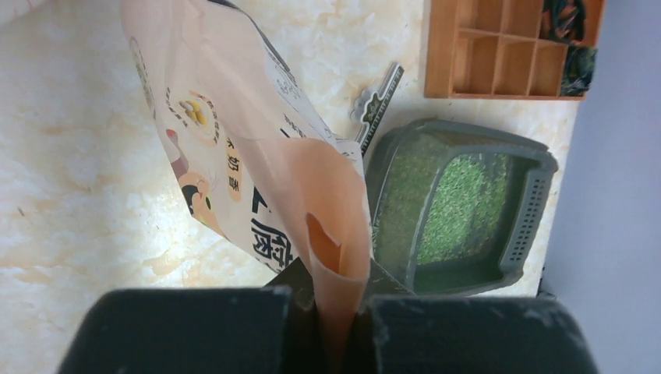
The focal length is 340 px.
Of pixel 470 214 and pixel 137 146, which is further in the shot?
pixel 470 214

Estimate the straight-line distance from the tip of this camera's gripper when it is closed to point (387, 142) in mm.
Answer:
318

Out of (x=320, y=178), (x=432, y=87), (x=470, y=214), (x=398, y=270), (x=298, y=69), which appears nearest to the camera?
(x=398, y=270)

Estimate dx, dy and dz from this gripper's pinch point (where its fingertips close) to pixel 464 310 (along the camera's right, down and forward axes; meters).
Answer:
(0.015, -0.005, -0.109)

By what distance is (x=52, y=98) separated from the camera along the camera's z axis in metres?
0.299

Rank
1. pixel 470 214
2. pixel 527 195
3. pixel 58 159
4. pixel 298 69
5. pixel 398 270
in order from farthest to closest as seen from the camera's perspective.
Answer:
pixel 470 214 → pixel 527 195 → pixel 298 69 → pixel 58 159 → pixel 398 270

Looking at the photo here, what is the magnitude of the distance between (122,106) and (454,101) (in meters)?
0.447

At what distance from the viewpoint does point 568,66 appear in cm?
55.6

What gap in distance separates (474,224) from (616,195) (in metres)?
0.356

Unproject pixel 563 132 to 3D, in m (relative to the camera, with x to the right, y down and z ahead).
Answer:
(0.470, -0.114, 0.688)

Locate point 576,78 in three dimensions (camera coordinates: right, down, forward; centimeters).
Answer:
(40.6, -18.4, 56.3)

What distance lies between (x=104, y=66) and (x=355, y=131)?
0.936 feet

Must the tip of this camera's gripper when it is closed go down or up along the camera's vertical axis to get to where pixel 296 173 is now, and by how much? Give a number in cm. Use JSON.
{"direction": "up", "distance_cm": 2.4}

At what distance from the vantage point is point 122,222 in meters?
0.349

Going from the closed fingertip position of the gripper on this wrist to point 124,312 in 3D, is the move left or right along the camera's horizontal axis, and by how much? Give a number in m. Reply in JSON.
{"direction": "left", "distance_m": 0.021}

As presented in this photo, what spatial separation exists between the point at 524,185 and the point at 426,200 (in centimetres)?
26.3

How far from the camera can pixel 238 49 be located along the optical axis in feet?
0.445

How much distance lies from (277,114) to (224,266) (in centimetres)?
32.9

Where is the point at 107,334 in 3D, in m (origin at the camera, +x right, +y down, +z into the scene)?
(-0.021, 0.014, 0.031)

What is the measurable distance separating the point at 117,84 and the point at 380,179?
11.77 inches

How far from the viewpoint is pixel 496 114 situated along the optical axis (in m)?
0.578

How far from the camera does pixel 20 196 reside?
1.000ft

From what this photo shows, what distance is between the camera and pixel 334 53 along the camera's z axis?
0.414 meters

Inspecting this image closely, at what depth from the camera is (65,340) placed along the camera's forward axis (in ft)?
0.101

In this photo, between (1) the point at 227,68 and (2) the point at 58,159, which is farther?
(2) the point at 58,159

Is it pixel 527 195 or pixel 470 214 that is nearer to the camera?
pixel 527 195

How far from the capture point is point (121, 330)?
0.031 metres
